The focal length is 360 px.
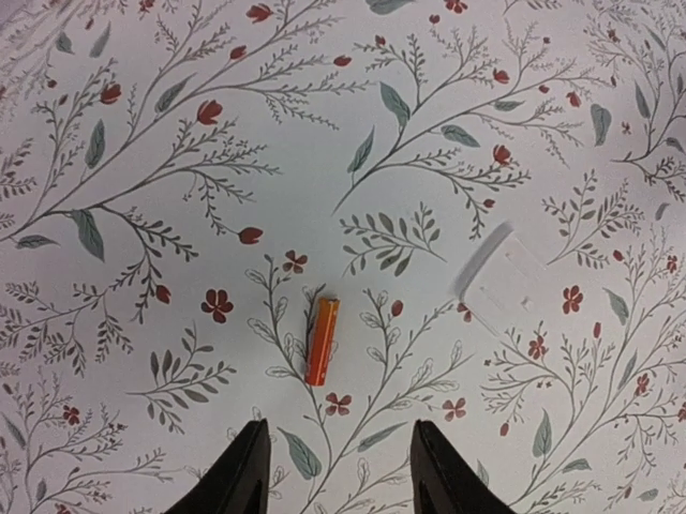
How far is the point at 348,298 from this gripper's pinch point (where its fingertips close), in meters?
0.092

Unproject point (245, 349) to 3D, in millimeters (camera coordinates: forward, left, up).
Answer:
(176, 47, -50)

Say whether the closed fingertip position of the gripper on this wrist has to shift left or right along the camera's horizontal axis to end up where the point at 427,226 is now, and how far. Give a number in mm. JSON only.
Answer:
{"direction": "right", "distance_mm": 44}

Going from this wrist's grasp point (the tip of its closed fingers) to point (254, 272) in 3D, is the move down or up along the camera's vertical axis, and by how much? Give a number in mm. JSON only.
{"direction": "up", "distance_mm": 42}

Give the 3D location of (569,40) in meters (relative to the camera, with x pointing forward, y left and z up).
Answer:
(0.197, -0.165, 0.152)

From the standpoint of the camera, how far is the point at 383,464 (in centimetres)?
17.3

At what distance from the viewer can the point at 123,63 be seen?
186 millimetres

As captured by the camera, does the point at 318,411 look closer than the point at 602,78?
Yes

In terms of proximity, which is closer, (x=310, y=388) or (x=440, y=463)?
(x=440, y=463)

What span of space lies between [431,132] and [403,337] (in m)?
0.110

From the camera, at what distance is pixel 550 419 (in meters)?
0.177

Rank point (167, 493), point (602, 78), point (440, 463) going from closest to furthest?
point (440, 463), point (167, 493), point (602, 78)

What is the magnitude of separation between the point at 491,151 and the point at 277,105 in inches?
4.77

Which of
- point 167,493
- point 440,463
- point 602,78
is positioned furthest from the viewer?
point 602,78

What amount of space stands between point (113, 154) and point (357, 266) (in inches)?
6.13

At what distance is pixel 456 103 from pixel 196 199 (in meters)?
0.152

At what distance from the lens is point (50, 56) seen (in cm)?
18.6

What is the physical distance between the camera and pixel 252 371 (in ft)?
0.575

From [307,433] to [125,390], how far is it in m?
0.105

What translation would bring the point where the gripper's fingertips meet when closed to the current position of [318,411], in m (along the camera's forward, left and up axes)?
(0.082, 0.011, -0.029)

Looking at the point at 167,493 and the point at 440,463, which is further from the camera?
the point at 167,493

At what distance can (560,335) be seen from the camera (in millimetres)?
181

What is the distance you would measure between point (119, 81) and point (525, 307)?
0.909 feet

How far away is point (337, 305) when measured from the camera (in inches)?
6.79

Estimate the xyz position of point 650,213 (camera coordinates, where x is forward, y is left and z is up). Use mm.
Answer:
(189, -214, 26)

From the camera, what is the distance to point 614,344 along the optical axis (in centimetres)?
18.2

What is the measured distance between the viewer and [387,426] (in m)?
0.175
